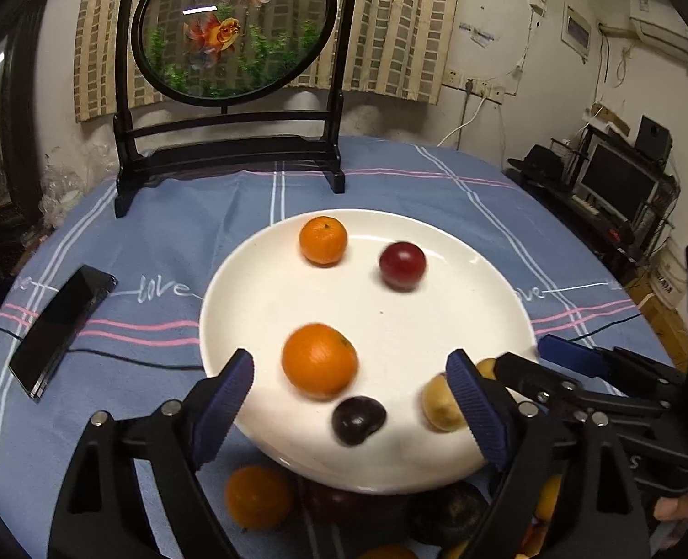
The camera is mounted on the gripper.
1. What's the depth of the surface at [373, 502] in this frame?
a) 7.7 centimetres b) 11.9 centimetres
b
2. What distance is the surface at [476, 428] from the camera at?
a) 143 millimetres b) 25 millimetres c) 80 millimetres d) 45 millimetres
c
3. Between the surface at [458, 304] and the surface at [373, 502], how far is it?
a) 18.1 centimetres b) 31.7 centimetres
a
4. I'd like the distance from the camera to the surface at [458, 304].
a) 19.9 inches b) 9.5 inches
b
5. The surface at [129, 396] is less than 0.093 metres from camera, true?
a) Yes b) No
b
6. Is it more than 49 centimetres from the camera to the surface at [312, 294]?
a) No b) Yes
a
